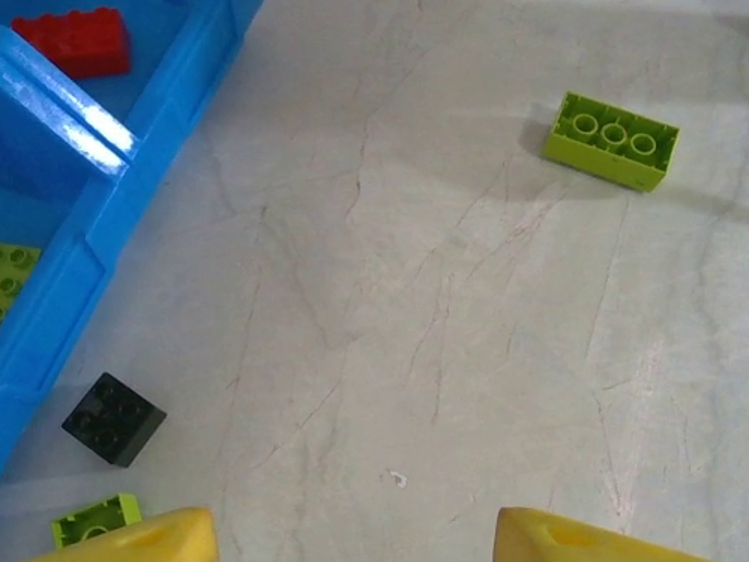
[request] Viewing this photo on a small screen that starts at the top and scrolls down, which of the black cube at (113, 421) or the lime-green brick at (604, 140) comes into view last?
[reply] The black cube.
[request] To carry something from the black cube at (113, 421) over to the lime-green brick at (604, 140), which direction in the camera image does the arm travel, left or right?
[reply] Right.
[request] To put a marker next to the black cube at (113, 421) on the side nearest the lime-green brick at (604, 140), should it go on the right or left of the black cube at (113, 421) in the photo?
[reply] Right.
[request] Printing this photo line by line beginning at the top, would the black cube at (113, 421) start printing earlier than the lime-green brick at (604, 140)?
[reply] No.
